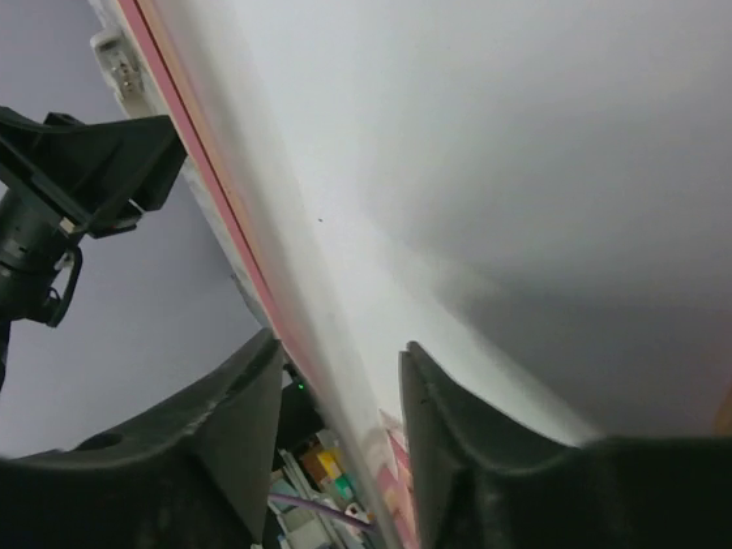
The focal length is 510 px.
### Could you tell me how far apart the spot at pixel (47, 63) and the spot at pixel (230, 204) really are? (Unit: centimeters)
My estimate is 41.0 cm.

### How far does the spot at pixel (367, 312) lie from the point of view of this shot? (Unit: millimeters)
It's 244 mm away.

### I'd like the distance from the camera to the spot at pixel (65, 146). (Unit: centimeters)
Somewhere near 32.2 cm.

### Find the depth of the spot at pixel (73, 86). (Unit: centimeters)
It's 60.6 cm away.

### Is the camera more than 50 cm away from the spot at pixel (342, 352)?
No

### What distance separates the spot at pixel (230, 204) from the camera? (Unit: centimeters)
Its depth is about 35.6 cm.

